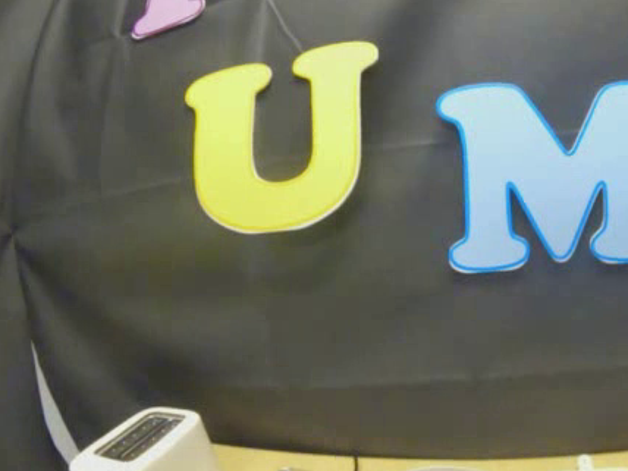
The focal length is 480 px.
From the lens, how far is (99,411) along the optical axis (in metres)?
1.005

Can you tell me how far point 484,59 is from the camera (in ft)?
2.263

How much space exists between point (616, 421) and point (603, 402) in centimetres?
5.3

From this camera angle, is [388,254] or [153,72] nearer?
[388,254]

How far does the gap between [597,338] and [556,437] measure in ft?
0.731

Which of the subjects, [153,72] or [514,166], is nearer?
[514,166]

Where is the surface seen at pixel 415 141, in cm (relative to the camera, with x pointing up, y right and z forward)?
(17.4, 15.7, 73.3)

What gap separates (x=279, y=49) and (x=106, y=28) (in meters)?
0.512

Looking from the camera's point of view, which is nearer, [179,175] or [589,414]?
[589,414]

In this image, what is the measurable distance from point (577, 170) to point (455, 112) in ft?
0.729

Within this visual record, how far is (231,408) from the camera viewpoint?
2.897ft

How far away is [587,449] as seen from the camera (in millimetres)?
635

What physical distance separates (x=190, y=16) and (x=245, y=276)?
0.634 meters

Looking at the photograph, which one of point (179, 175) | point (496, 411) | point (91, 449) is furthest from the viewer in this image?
point (179, 175)

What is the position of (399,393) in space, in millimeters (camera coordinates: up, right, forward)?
(-311, 140, 760)

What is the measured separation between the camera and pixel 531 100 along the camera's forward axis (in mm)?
667

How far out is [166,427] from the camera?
0.684 metres

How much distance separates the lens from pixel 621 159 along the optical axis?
61.3cm

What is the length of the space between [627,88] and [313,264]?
624 millimetres

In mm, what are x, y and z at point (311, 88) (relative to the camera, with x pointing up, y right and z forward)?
(289, -17, 788)

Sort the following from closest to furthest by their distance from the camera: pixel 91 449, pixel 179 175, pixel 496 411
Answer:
1. pixel 91 449
2. pixel 496 411
3. pixel 179 175

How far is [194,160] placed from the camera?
0.856 meters

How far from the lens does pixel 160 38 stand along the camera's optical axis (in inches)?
35.46
